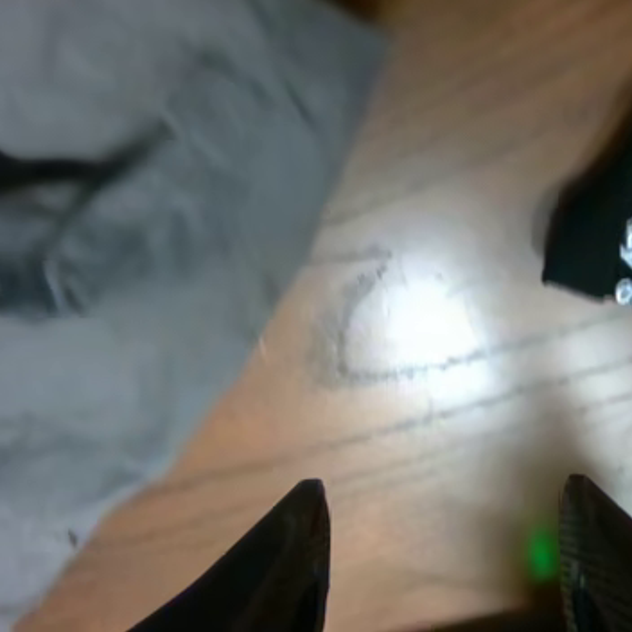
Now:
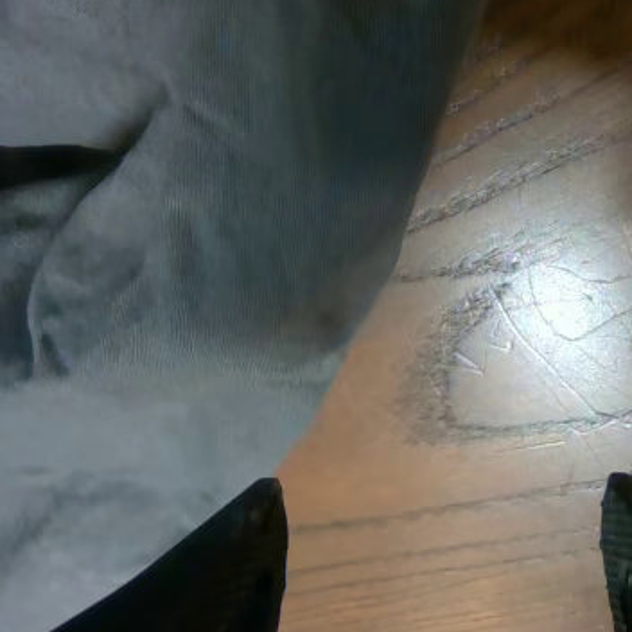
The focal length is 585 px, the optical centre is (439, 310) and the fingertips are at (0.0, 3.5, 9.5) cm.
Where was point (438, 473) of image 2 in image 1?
[334, 412]
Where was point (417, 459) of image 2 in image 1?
[318, 402]
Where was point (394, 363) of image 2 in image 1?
[302, 327]
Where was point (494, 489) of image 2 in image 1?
[376, 423]
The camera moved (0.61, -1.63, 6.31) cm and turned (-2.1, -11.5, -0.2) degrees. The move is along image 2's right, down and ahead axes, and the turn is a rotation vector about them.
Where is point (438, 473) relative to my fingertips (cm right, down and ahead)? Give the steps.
Same point in image 1: (334, 412)
Lens distortion: small
Corrected for the turn = (334, 412) rotated by (2.1, 11.5, 0.2) degrees = (452, 388)
Shift in y = 388 - 473 = -85 px
Pixels from centre = 388 - 310 = 78 px
Depth = (focal length · move down - pixels from centre · move ahead) / shift = (585 · (-1.63) - 78 · 6.31) / (-85) = (-953.55 - 492.18) / (-85) = -1445.73 / (-85) = 17.0 cm
Right of the camera = (x - centre x) · depth / focal length = (438 - 439) · 17.0 / 585 = 0.0 cm
Down from the camera = (y - centre y) · depth / focal length = (473 - 310) · 17.0 / 585 = 4.7 cm
Offset = (right, down, depth) - fingertips = (0.0, 4.7, 17.0) - (0.0, 3.5, 9.5) = (0.0, 1.2, 7.5) cm
Between the fingers? no
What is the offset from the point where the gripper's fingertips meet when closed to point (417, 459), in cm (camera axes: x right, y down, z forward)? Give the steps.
Same point in image 1: (318, 402)
Lens distortion: small
Corrected for the turn = (318, 402) rotated by (2.1, 11.5, 0.2) degrees = (437, 378)
Shift in y = 378 - 459 = -81 px
Pixels from centre = 378 - 310 = 68 px
Depth = (focal length · move down - pixels from centre · move ahead) / shift = (585 · (-1.63) - 68 · 6.31) / (-81) = (-953.55 - 429.08) / (-81) = -1382.63 / (-81) = 17.1 cm
Right of the camera = (x - centre x) · depth / focal length = (417 - 439) · 17.1 / 585 = -0.6 cm
Down from the camera = (y - centre y) · depth / focal length = (459 - 310) · 17.1 / 585 = 4.4 cm
Offset = (right, down, depth) - fingertips = (-0.6, 4.4, 17.1) - (0.0, 3.5, 9.5) = (-0.6, 0.9, 7.6) cm
Between the fingers? no
